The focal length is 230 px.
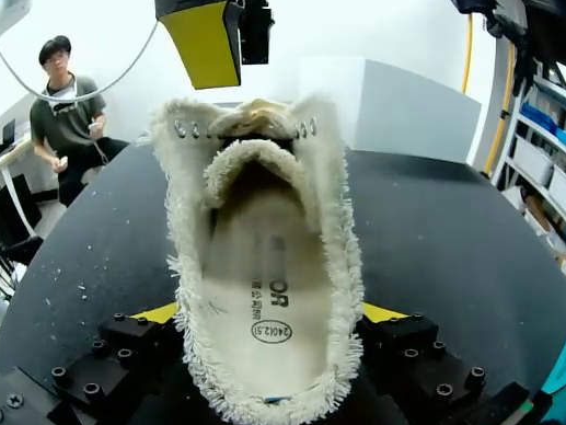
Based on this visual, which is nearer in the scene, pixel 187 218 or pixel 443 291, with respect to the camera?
pixel 187 218

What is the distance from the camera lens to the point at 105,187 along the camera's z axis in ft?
0.72

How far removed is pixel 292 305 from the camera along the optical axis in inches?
3.93

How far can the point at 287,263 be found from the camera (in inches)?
4.65

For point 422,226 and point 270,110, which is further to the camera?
point 422,226

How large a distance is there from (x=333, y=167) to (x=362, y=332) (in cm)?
6.7

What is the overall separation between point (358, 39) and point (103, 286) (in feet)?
5.57

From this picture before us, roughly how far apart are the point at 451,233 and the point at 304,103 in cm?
18.9

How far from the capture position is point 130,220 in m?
0.17

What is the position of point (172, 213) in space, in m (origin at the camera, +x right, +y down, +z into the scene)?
(-0.044, 0.000, 0.084)

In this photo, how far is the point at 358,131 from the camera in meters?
0.31

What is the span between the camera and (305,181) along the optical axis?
4.49 inches

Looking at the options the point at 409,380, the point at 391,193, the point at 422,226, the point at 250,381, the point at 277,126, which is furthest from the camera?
the point at 391,193

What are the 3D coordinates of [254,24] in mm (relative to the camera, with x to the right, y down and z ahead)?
(-18, -139, 128)

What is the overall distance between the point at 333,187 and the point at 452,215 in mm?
215

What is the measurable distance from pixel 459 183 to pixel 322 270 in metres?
0.32

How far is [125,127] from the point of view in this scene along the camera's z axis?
1.31m

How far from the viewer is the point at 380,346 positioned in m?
0.07

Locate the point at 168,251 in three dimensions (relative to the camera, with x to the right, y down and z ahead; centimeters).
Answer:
(-8.3, 2.8, 15.1)

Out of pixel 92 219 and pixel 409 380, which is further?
pixel 92 219

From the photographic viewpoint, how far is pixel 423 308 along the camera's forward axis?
0.404 feet

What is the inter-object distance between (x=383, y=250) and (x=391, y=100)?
0.791 ft

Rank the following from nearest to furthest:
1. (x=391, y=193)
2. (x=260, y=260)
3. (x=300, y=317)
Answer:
(x=300, y=317), (x=260, y=260), (x=391, y=193)
